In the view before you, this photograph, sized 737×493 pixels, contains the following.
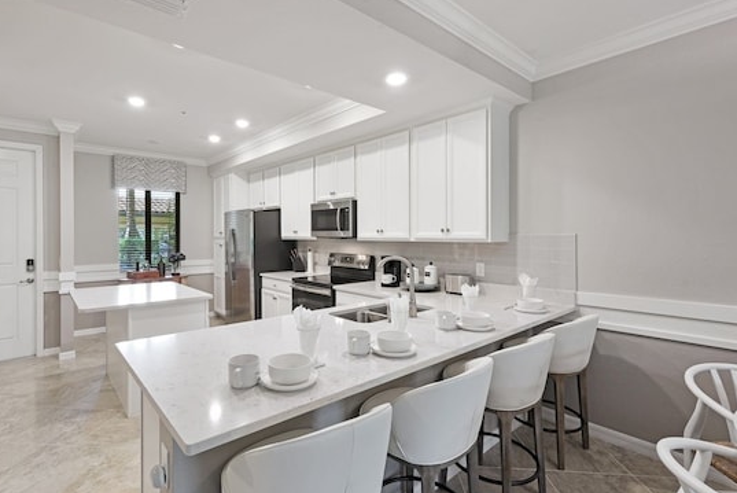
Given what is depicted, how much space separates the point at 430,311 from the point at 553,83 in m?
1.88

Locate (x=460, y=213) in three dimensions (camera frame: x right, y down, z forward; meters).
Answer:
(0.71, -0.26, 2.99)

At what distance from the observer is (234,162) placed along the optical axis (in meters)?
5.19

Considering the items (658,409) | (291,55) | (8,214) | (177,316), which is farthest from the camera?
(8,214)

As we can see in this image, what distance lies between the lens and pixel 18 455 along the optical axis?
2213mm

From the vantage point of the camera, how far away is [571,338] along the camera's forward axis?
7.24ft

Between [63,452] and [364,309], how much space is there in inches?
84.3

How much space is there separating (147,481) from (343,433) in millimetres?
1183

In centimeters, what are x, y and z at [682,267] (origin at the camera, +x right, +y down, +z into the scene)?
(182, 12, 231)

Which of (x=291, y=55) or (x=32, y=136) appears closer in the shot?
(x=291, y=55)

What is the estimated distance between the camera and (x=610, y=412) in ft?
8.53

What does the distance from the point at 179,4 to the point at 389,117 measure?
1.91 m

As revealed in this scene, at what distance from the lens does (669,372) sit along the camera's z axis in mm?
2391

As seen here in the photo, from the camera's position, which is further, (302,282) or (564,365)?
(302,282)

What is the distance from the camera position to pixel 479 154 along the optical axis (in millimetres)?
2863

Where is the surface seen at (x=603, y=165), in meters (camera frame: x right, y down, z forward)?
(1.54, -0.54, 2.57)

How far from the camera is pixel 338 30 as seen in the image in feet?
5.91

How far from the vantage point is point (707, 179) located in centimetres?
223

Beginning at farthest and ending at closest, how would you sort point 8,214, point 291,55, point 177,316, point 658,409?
1. point 8,214
2. point 177,316
3. point 658,409
4. point 291,55

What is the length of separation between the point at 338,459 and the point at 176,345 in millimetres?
1040

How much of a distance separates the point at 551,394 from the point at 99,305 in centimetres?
337

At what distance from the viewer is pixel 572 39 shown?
246 centimetres

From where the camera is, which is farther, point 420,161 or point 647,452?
point 420,161
